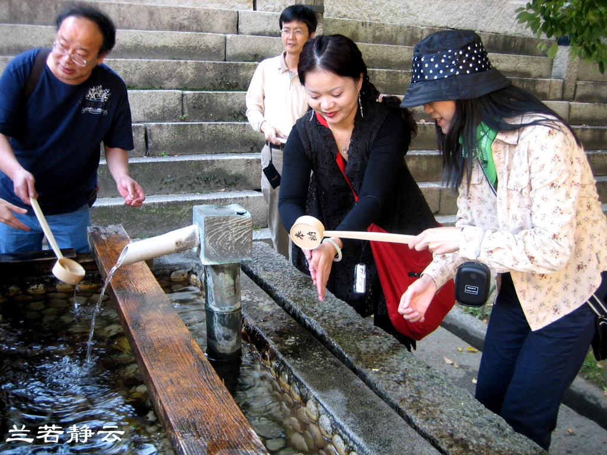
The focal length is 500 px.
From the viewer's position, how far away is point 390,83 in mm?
6172

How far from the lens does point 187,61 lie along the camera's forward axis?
17.7 feet

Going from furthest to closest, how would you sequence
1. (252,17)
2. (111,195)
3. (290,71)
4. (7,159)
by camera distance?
(252,17) → (111,195) → (290,71) → (7,159)

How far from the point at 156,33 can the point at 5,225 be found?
357 cm

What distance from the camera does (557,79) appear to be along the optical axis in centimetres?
707

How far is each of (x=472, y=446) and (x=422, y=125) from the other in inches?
194

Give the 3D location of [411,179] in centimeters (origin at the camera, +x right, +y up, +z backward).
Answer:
(48, 21, -223)

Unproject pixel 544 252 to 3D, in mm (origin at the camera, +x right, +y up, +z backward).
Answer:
(649, -68, -1356)

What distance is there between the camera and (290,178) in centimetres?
215

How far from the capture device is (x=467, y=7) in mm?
7688

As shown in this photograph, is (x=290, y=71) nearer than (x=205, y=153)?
Yes

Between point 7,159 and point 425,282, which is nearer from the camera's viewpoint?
point 425,282

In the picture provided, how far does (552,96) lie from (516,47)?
999 millimetres

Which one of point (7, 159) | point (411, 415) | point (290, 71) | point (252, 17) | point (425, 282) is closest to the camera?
point (411, 415)

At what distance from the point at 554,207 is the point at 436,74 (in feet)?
1.66

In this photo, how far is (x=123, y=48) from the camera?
542 centimetres

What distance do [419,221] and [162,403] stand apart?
4.30 feet

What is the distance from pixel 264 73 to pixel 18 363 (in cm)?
271

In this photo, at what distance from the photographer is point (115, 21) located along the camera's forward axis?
5.71m

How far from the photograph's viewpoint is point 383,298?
7.57 ft

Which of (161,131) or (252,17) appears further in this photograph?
(252,17)

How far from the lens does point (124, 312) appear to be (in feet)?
6.05

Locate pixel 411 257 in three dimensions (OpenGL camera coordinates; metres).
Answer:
(0.46, -0.13, -2.17)
